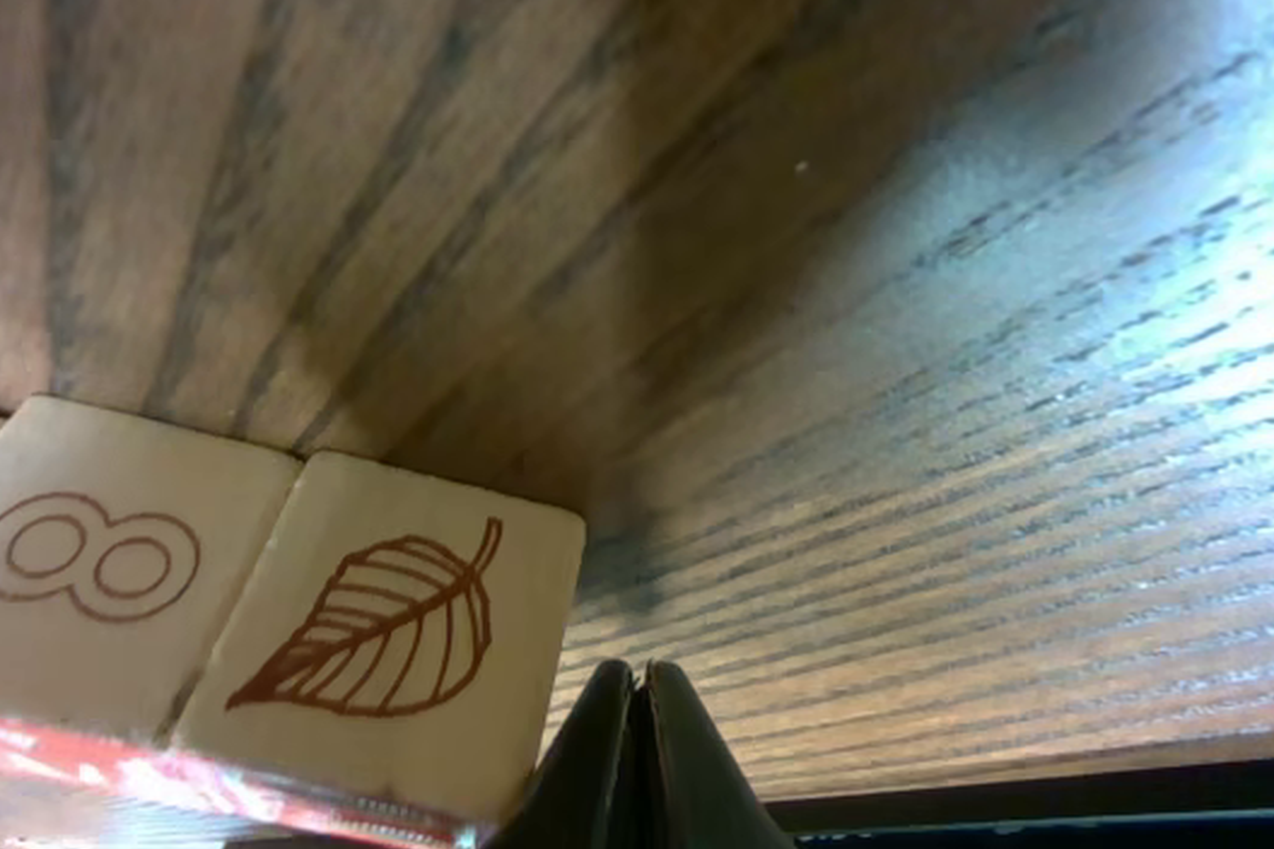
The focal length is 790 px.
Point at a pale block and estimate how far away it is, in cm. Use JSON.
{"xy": [51, 604], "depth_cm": 7.3}
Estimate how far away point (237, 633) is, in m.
0.074
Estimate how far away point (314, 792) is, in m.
0.070
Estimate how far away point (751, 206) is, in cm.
5.0
